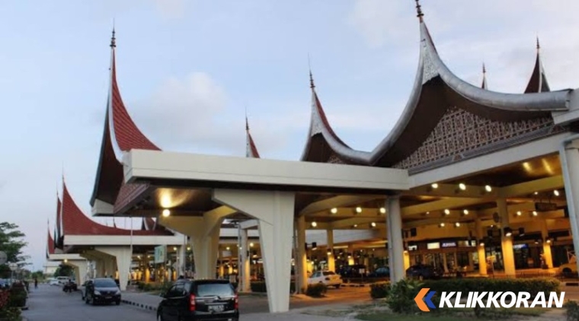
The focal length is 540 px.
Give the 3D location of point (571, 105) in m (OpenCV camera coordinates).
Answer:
(7.25, -1.42, 13.93)

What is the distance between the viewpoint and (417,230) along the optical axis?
140 ft

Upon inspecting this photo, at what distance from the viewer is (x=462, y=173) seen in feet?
59.4

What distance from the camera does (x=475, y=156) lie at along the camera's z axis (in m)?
17.6

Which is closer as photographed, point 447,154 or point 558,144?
point 558,144

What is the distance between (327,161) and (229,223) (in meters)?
25.5

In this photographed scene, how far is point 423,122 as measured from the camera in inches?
782

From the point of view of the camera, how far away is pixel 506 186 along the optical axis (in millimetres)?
24000

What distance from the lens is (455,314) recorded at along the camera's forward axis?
48.5ft

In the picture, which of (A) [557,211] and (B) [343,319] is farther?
(A) [557,211]

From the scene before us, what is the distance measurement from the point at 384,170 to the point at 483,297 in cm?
563

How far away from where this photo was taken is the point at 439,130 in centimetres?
1953

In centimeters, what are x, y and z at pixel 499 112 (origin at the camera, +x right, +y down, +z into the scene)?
(645, -149, 1666)

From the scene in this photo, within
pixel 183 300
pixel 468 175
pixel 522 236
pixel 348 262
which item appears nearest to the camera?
pixel 183 300

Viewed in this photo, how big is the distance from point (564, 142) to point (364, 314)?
749 centimetres

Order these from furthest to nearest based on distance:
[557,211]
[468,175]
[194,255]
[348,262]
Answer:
[348,262] > [557,211] > [194,255] > [468,175]

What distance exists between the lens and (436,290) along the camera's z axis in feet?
68.2

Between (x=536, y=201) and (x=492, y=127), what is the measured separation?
13.1 meters

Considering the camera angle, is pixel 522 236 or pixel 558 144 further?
pixel 522 236

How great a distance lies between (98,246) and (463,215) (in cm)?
3427

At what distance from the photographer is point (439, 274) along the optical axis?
35.5m

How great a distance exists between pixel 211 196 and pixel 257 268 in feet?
173

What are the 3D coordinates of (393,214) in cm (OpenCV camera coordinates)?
(420, 220, 2192)
